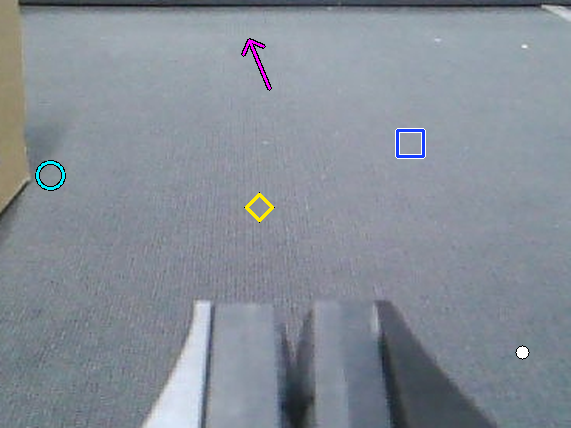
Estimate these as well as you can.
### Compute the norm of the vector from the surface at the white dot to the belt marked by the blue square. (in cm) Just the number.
24.8

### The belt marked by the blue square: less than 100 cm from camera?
Yes.

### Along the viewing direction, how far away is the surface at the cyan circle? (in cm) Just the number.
52.4

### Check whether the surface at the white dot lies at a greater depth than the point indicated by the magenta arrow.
No.

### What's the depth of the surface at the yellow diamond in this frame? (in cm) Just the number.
48.4

